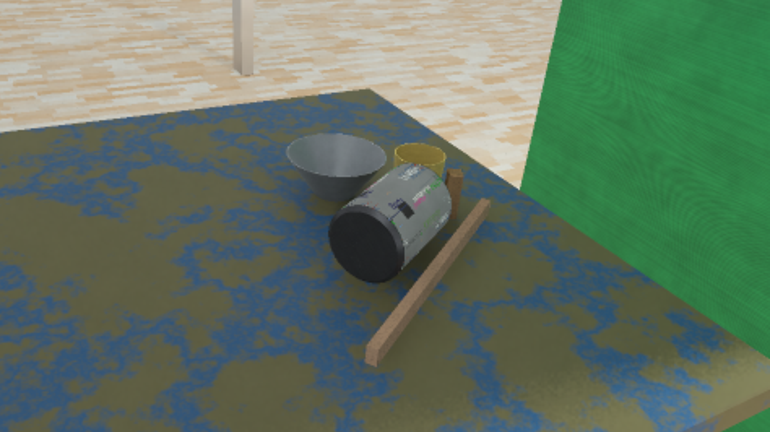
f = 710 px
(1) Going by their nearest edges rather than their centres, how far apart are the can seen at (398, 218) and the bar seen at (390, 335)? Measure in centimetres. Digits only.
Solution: 1.2
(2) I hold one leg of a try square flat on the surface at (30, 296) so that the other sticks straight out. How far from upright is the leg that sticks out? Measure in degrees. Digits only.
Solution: 0
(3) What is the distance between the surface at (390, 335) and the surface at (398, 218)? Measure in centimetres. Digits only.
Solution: 10.4
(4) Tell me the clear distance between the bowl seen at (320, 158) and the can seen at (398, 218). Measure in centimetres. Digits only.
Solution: 2.0
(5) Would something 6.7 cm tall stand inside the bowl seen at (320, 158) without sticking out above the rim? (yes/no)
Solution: no
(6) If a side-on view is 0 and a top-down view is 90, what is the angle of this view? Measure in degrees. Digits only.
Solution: 30
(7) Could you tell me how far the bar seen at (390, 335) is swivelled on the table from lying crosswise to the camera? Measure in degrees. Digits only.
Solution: 65
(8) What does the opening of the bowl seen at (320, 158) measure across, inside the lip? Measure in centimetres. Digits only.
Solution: 10.2
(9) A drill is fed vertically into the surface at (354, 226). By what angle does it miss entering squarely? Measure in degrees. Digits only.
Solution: 90
